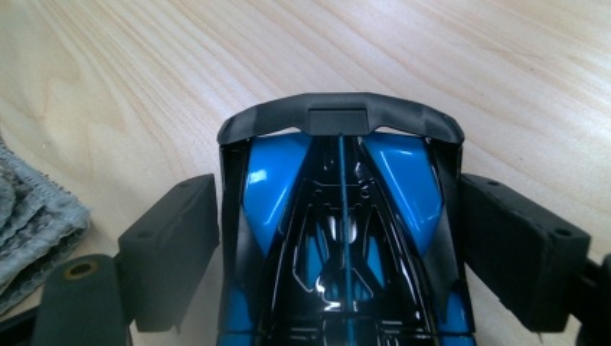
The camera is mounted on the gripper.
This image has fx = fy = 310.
Of the two, the point at [128, 208] and the cloth at [28, 216], the farther is the point at [128, 208].
Going straight from the cloth at [28, 216] to the car at [339, 216] covers 9.1 centimeters.
The point at [33, 95] is at a depth of 13.8 centimeters.
